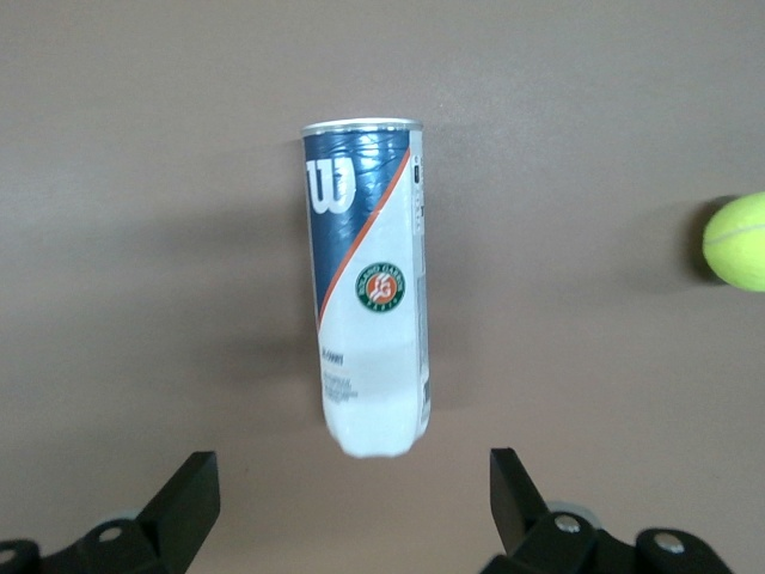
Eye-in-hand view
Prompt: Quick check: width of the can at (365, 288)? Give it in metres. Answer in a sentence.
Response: Width-wise, the can at (365, 288) comes in at 0.068 m.

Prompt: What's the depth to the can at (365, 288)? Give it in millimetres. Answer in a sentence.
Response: The depth of the can at (365, 288) is 273 mm.

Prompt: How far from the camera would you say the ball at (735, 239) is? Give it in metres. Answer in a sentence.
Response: Along the camera's viewing axis, the ball at (735, 239) is 0.296 m out.

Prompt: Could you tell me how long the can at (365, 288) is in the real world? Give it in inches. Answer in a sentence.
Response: At its longest, the can at (365, 288) measures roughly 8.2 in.

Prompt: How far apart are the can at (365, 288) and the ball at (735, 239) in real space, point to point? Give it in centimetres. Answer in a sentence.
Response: The can at (365, 288) and the ball at (735, 239) sit about 24.2 cm from each other.

